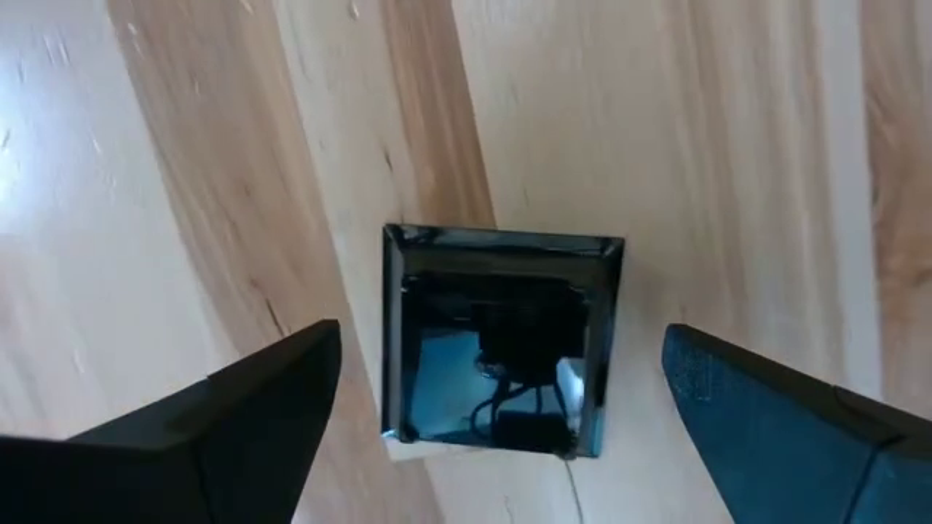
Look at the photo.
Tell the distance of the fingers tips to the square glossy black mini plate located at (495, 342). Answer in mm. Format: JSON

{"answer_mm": 4}

